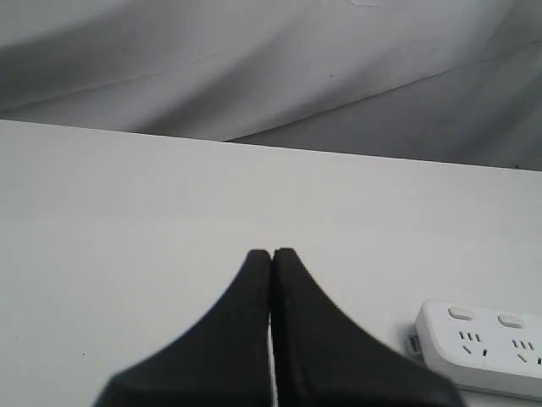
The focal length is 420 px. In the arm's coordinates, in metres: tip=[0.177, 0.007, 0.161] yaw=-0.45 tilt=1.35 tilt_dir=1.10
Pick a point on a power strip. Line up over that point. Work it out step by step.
Power strip: pixel (482, 343)
Going straight down, the gripper lands: below the image
Offset right in the image ≈ 0.182 m
Offset up in the image ≈ 0.122 m
Image right, in the arm's axes = (cos(yaw), sin(yaw)) = (cos(-0.45), sin(-0.45)) = (0.900, -0.435)
Image up, in the arm's axes = (-sin(yaw), cos(yaw)) = (0.435, 0.900)
Move = offset right × image right + offset up × image up = 0.182 × (0.900, -0.435) + 0.122 × (0.435, 0.900) = (0.217, 0.031) m
Goal = tip + move = (0.177, 0.007) + (0.217, 0.031) = (0.394, 0.038) m
Distance to move = √(0.217² + 0.031²) = 0.219 m
Lined up already (within 0.02 m)? 0.219 ≥ 0.02, so no
